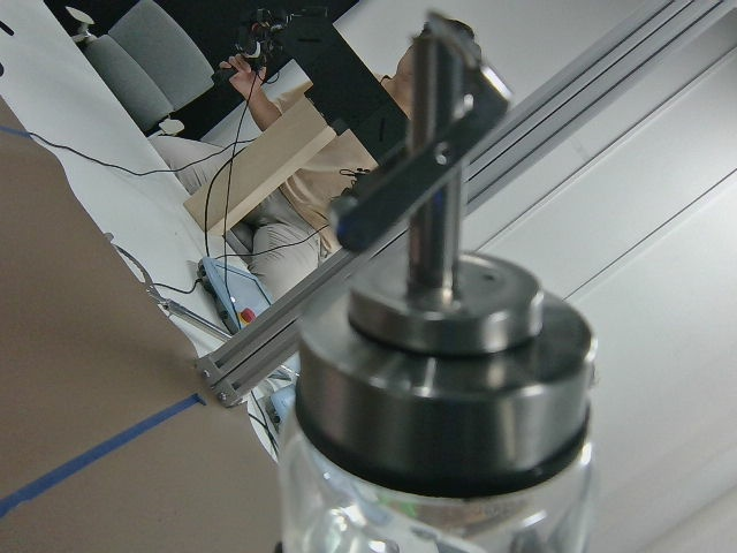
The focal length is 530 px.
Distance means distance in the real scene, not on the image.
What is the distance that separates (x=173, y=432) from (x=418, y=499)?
39.8 centimetres

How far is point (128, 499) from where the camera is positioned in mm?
423

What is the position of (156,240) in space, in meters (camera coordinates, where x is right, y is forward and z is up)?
(-0.417, 1.040, 0.067)

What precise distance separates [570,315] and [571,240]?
2380mm

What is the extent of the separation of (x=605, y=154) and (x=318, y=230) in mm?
1478

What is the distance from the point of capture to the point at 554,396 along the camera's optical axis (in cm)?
19.2

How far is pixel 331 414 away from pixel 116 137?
1231 millimetres

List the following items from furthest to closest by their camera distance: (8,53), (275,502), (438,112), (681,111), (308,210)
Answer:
(681,111) > (308,210) > (8,53) > (275,502) > (438,112)

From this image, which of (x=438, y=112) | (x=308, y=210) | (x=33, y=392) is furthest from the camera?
(x=308, y=210)

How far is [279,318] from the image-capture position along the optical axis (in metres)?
0.605

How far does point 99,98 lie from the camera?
4.310 ft

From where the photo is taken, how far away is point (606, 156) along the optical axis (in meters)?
2.428

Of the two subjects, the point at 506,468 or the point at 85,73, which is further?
the point at 85,73

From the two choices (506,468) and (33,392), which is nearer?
(506,468)

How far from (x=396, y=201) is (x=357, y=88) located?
110.4 cm

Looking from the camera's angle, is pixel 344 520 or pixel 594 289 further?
pixel 594 289

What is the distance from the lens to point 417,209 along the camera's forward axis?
206 millimetres

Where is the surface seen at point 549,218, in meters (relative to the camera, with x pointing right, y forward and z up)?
(0.834, 2.468, 0.261)

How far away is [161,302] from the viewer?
84.9 cm

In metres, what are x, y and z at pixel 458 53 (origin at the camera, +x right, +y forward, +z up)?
(0.030, 0.181, 0.075)

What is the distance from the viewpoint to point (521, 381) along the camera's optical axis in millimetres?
190

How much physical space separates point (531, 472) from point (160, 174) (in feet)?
4.238

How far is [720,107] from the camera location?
236.3 cm
